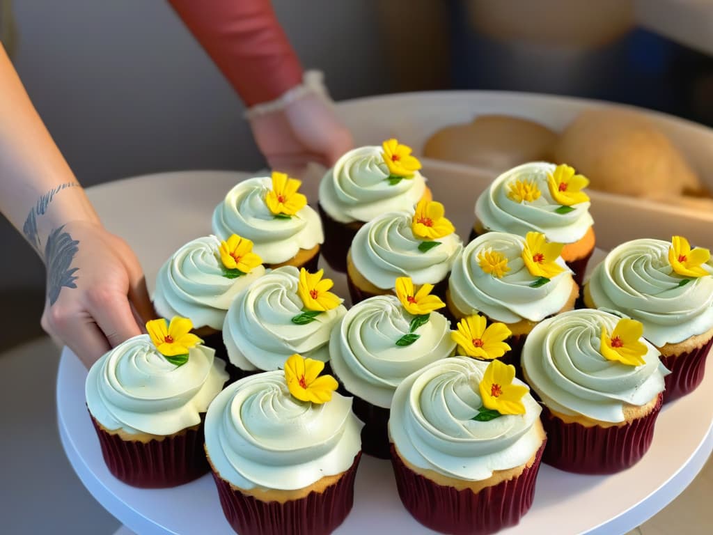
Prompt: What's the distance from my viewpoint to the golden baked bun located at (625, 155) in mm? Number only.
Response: 780

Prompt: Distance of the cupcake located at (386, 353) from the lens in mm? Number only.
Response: 571

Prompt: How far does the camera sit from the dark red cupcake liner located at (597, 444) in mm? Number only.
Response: 554

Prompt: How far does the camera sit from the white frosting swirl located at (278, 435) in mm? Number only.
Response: 529

